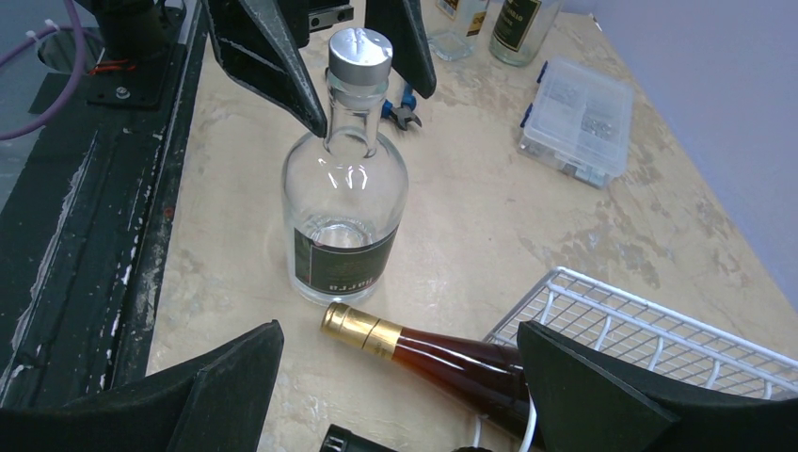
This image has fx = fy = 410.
To get the silver cap at x=361, y=49 over to the box at x=577, y=126, would it have to go right or left in the image?
=> right
Suppose the fingers open to 0.016 m. Is the silver cap at x=361, y=49 too wide to slip between them?
=> yes
Relative to where the box at x=577, y=126 is, is the silver cap at x=361, y=49 closer to the lens or farther from it?
=> closer
which way does the amber bottle at x=472, y=367 move in the image to get to the box at x=577, y=126, up or down?
=> up
